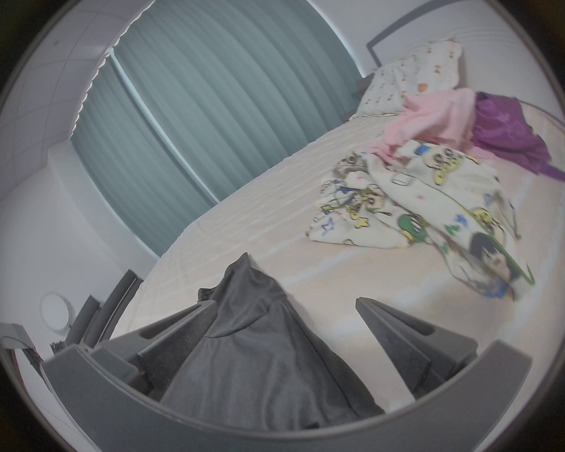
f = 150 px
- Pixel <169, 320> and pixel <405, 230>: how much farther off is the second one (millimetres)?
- Just about 69 millimetres.
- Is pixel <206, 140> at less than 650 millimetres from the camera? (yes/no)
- No.
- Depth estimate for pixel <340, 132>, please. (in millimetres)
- The depth is 721 millimetres.
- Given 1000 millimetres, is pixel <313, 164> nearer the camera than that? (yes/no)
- Yes.
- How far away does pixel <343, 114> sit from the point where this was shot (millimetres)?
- I'd say 1110 millimetres.
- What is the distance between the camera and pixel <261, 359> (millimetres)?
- I'd say 118 millimetres.
